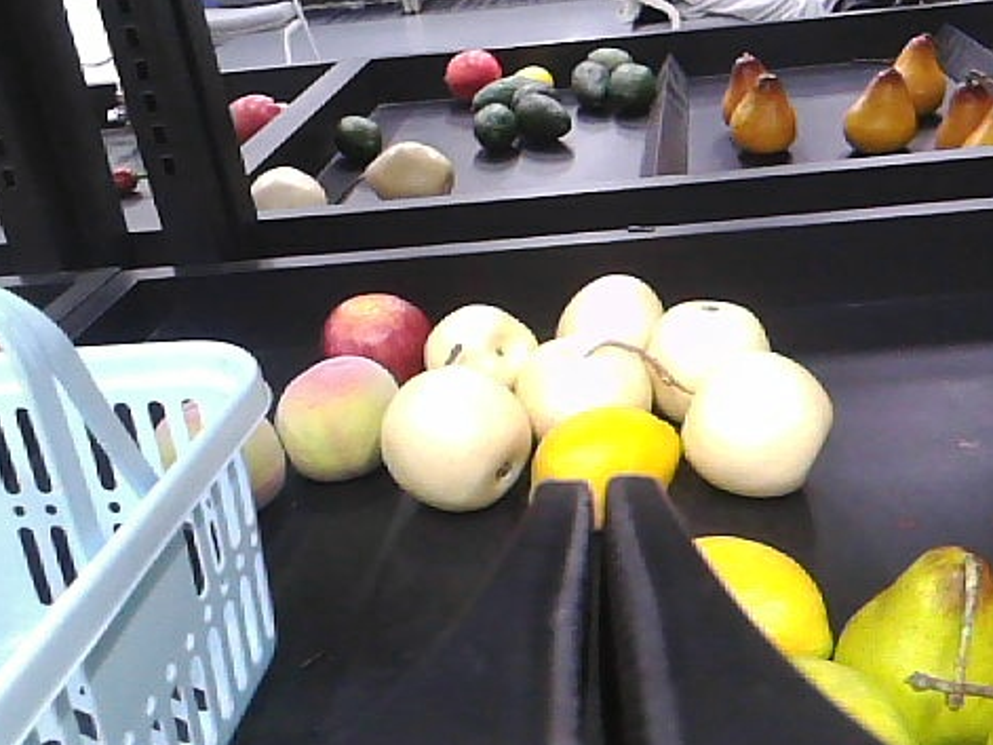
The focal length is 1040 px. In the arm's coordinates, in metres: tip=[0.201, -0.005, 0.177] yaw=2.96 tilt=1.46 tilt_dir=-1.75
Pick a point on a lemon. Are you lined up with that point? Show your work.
Lemon: at (599, 446)
Spot straight below the gripper: below the picture
Gap right in the picture ≈ -0.001 m
Gap up in the picture ≈ 0.362 m
Picture right, in the arm's axes = (cos(yaw), sin(yaw)) = (cos(2.96), sin(2.96)) = (-0.984, 0.181)
Picture up, in the arm's axes = (-sin(yaw), cos(yaw)) = (-0.181, -0.984)
Move = gap right · picture right + gap up · picture up = -0.001 · (-0.984, 0.181) + 0.362 · (-0.181, -0.984) = (-0.065, -0.356) m
Goal = tip + move = (0.201, -0.005) + (-0.065, -0.356) = (0.136, -0.361) m
Distance to move = √((-0.065)² + (-0.356)²) = 0.362 m
Lined up (within 0.02 m)? 0.362 ≥ 0.02, so no
